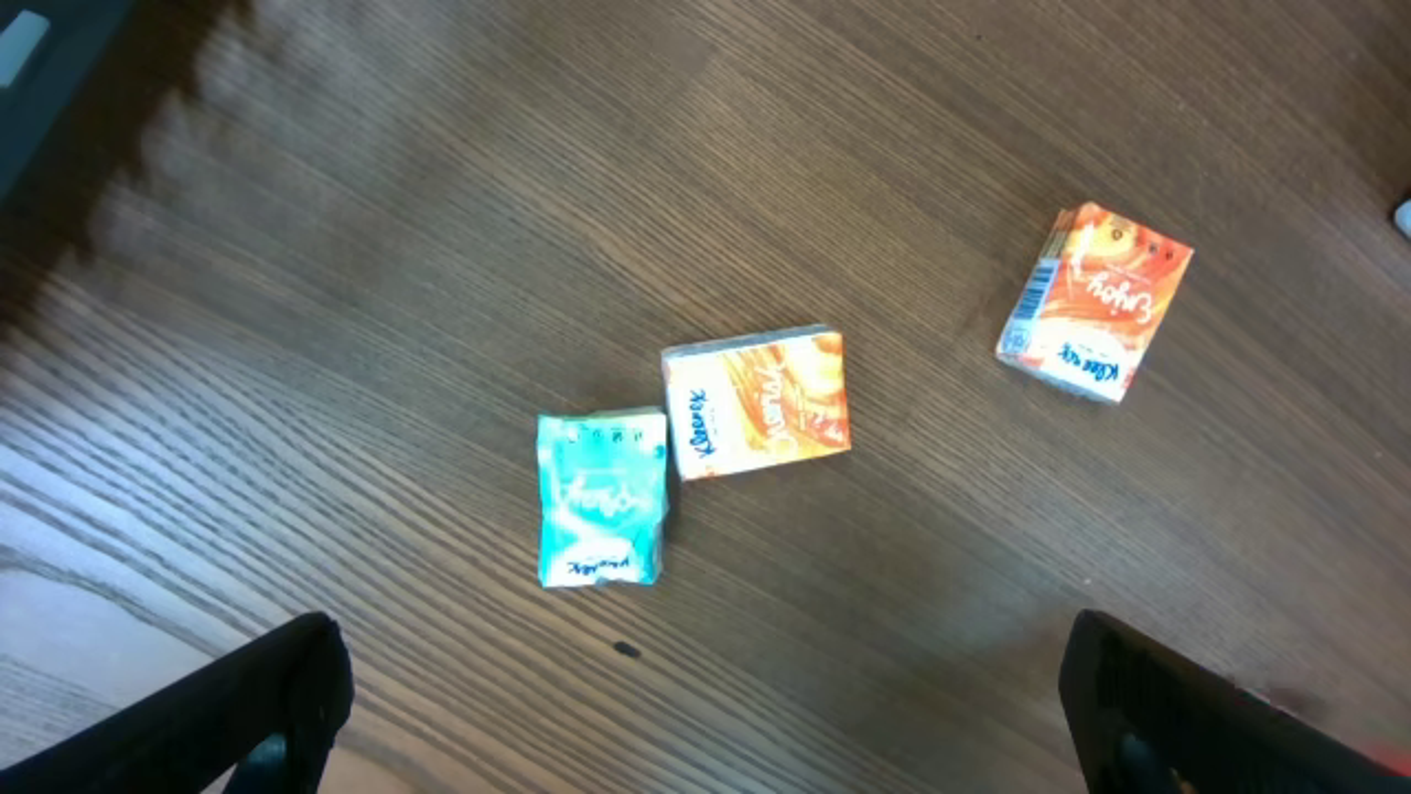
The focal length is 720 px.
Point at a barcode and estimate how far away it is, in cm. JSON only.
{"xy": [1041, 279], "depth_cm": 31.1}
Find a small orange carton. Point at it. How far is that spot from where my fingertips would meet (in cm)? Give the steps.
Where the fingertips would meet: pixel (699, 651), depth: about 9.5 cm
Small orange carton: pixel (1099, 290), depth: about 29.8 cm
Ahead = object depth - fingertip depth = 29.8 - 9.5 = 20.3 cm
Right of the fingertips: about 16.5 cm
Down from the fingertips: about -7.9 cm
Total distance = sqrt(ahead^2 + right^2 + down^2) = sqrt(20.3^2 + 16.5^2 + (-7.9)^2) = 27.3 cm
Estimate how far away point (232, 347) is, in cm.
28.4
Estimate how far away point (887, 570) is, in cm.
34.0
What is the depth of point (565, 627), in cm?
32.3
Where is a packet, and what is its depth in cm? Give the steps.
Pixel: (605, 448)
Edge pixels: (601, 416), (604, 581)
Span in the image = sqrt((604 - 601)^2 + (581 - 416)^2) = 165 px
True span: about 6.7 cm
Distance from the camera = focal length * true span / span in the image = 720 * 6.7 / 165 = 29.2 cm
